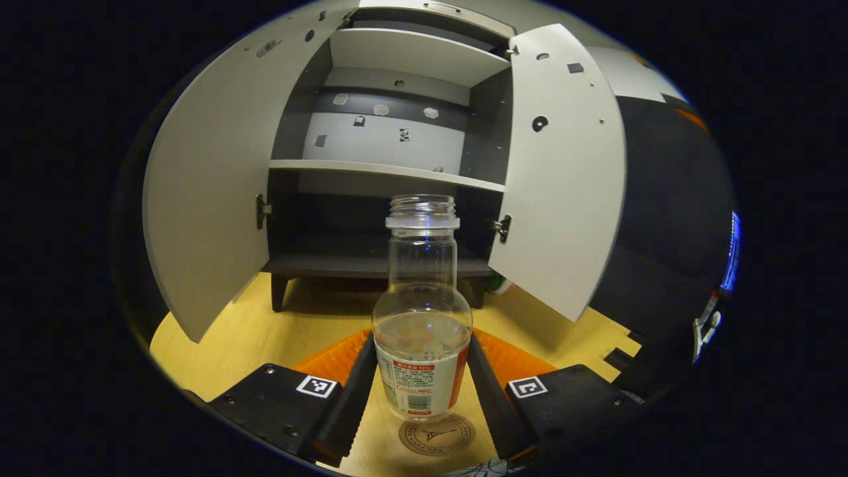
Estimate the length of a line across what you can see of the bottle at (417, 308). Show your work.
Actual size ≈ 5.5 cm
Edges: (374, 308), (470, 308)
Apparent size = 470 - 374 = 96 px
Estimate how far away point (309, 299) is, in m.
0.412
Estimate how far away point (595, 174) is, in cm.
19.6
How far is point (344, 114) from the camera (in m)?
0.483
